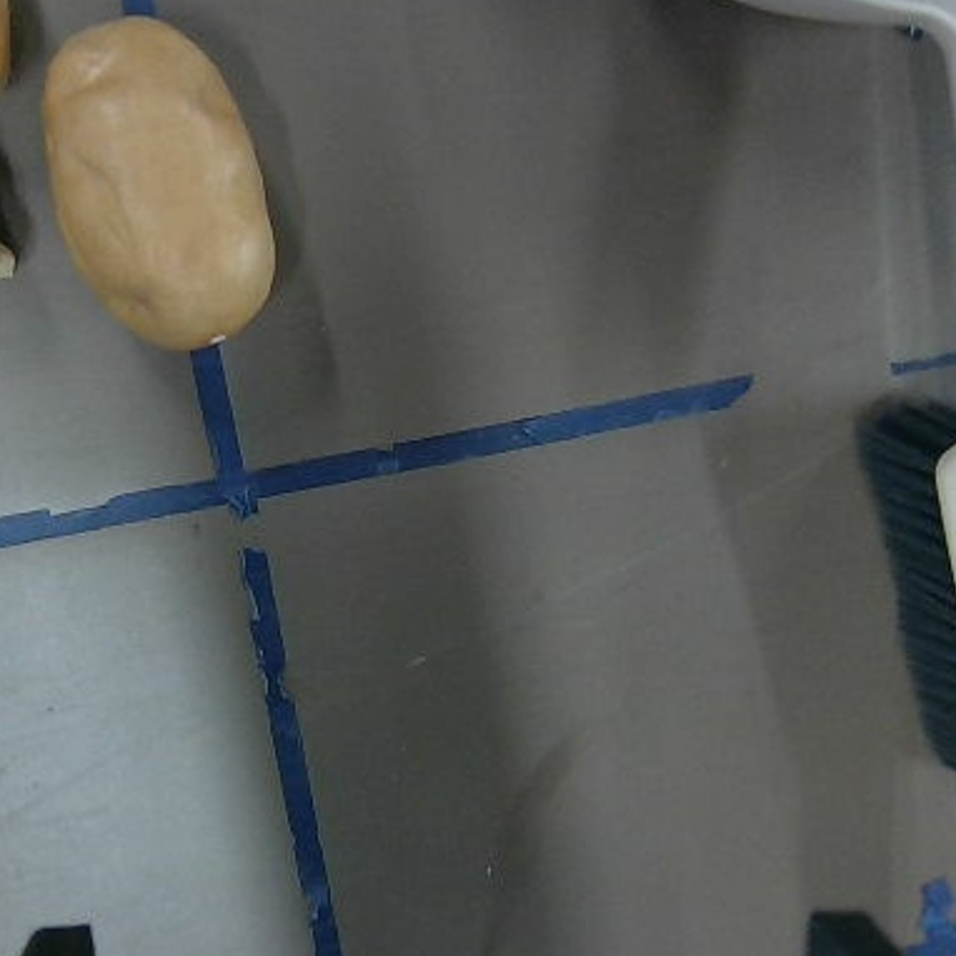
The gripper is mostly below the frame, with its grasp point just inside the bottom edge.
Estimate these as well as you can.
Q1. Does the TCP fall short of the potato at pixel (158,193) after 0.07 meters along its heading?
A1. yep

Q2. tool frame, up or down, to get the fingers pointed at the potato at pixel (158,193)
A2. up

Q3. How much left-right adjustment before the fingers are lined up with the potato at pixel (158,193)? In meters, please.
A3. left: 0.066

